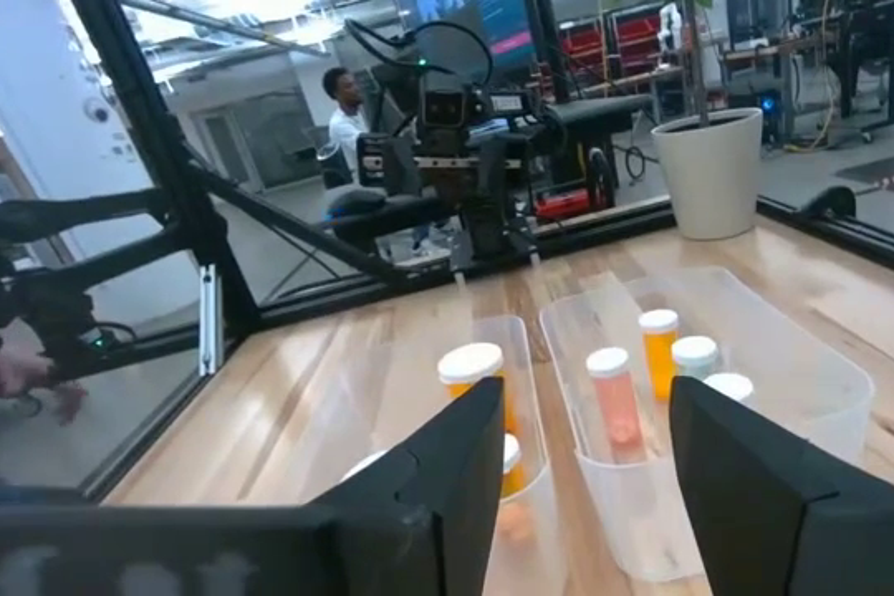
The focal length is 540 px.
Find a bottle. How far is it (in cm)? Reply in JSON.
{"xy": [658, 322], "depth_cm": 38.0}
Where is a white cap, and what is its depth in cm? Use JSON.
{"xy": [606, 363], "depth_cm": 35.4}
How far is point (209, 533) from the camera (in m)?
0.04
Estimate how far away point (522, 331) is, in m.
0.52
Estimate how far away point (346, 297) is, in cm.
73.2
